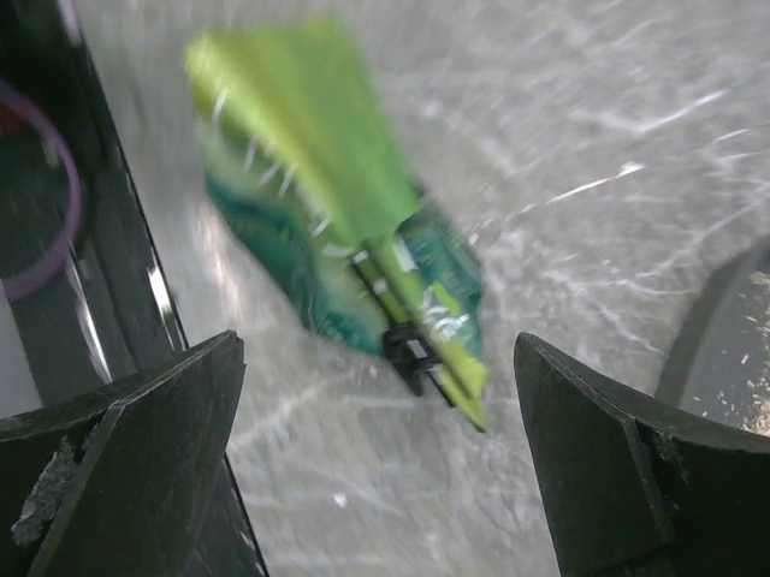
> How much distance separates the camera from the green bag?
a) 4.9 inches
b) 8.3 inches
b)
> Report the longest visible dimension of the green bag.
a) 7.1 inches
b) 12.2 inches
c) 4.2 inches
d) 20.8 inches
a)
